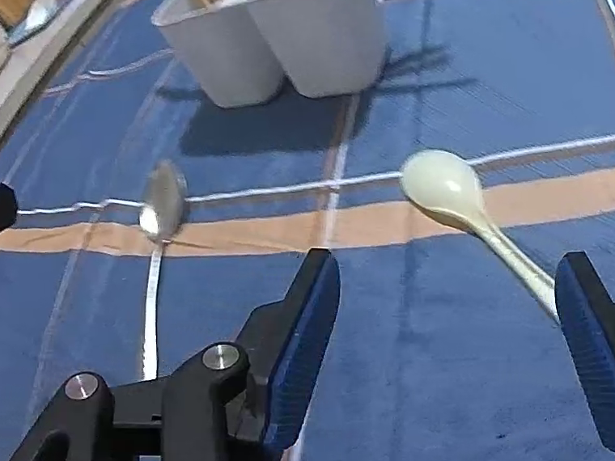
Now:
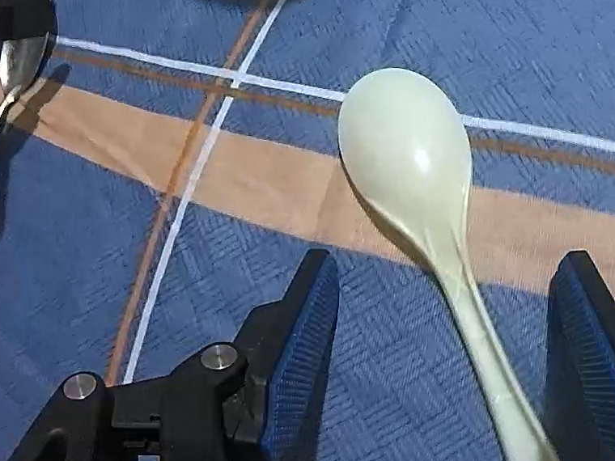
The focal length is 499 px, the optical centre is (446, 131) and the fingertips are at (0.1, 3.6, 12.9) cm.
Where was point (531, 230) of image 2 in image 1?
[518, 198]
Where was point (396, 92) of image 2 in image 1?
[427, 161]
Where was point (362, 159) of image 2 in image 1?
[420, 194]
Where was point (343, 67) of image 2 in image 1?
[395, 159]
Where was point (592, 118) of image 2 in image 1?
[535, 139]
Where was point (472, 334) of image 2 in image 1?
[503, 251]
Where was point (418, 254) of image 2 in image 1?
[463, 224]
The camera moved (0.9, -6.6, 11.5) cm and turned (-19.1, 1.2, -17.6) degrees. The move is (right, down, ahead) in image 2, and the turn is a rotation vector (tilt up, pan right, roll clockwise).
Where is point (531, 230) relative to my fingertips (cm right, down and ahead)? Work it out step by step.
In image 1: (518, 198)
Lens distortion: small
Without the rotation = (518, 198) rotated by (19.1, -1.2, 17.6) degrees = (510, 50)
Disparity in y = 50 − 230 = -180 px
Pixels from centre = 50 − 131 = -81 px
Depth = (focal length × move down − pixels from centre × move ahead) / disparity = (499 × (-6.6) − (-81) × 11.5) / (-180) = (-3293.4 − (-931.5)) / (-180) = -2361.9 / (-180) = 13.1 cm
Right of the camera = (x − centre x) × depth / focal length = (531 − 446) × 13.1 / 499 = 2.2 cm
Down from the camera = (y − centre y) × depth / focal length = (230 − 131) × 13.1 / 499 = 2.6 cm
From the fingertips = (right, down, depth) − fingertips = (2.2, 2.6, 13.1) − (0.1, 3.6, 12.9) = (2.1, -1.0, 0.2) cm
Between the fingers? maybe
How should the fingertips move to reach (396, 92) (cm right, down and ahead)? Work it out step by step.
In image 1: (427, 161)
Lens distortion: small
Without the rotation = (427, 161) rotated by (19.1, -1.2, 17.6) degrees = (433, -15)
Disparity in y = -15 − 92 = -107 px
Pixels from centre = -15 − 131 = -146 px
Depth = (focal length × move down − pixels from centre × move ahead) / disparity = (499 × (-6.6) − (-146) × 11.5) / (-107) = (-3293.4 − (-1679)) / (-107) = -1614.4 / (-107) = 15.1 cm
Right of the camera = (x − centre x) × depth / focal length = (396 − 446) × 15.1 / 499 = -1.5 cm
Down from the camera = (y − centre y) × depth / focal length = (92 − 131) × 15.1 / 499 = -1.2 cm
From the fingertips = (right, down, depth) − fingertips = (-1.5, -1.2, 15.1) − (0.1, 3.6, 12.9) = (-1.6, -4.8, 2.2) cm
Between the fingers? no
